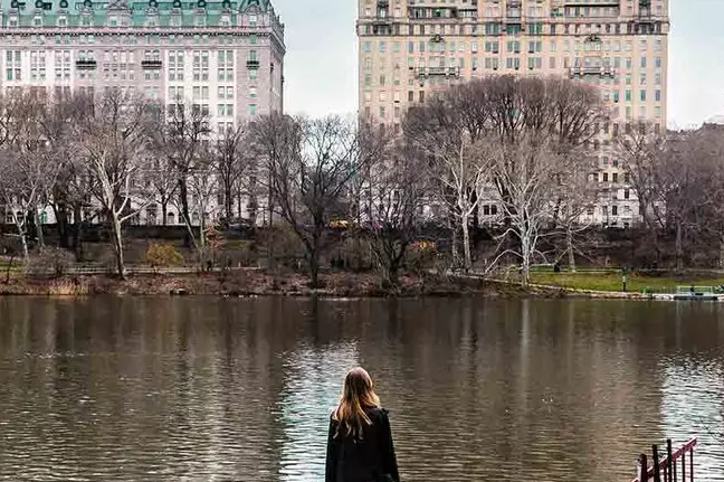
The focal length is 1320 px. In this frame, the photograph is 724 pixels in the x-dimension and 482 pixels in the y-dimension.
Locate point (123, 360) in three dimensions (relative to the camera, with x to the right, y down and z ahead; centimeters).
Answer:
(-556, 275, 3114)

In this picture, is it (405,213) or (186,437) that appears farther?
(405,213)

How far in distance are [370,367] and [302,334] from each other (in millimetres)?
8207

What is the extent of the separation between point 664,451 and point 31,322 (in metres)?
24.7

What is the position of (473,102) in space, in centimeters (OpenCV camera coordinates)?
(647, -807, 7643)

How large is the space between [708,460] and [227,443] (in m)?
7.26

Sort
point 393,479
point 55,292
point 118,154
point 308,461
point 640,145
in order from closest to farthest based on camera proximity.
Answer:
point 393,479 < point 308,461 < point 55,292 < point 118,154 < point 640,145

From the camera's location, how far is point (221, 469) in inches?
747

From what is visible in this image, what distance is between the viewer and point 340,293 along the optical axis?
5433cm

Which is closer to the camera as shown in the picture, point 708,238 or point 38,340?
point 38,340

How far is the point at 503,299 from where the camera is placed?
53.5 m

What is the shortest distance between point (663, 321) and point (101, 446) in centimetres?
2720

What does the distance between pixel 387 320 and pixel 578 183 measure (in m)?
22.2

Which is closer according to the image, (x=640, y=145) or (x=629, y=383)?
(x=629, y=383)

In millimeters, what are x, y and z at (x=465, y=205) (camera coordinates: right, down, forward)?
(4786, -1684, 61319)

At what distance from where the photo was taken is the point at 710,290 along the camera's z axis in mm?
57099

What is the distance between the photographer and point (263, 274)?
56490 millimetres

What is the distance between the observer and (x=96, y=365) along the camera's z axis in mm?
30181

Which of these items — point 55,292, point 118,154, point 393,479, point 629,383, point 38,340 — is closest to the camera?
point 393,479

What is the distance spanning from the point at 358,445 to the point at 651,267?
5863 centimetres

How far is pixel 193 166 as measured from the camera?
2659 inches

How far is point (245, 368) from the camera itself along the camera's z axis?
3027cm

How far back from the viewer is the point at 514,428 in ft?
74.2
